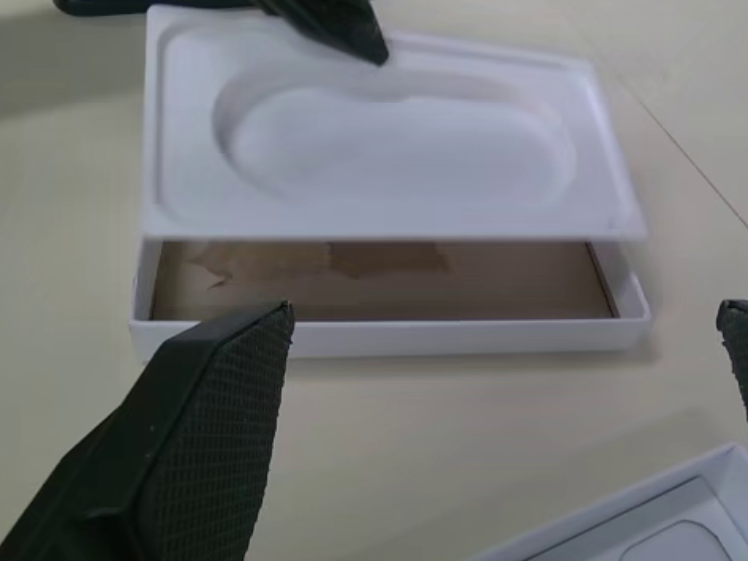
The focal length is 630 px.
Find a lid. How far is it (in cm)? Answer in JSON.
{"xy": [279, 138], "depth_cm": 22.3}
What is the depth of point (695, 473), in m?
0.207
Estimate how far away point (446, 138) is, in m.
0.244
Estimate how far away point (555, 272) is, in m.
0.251
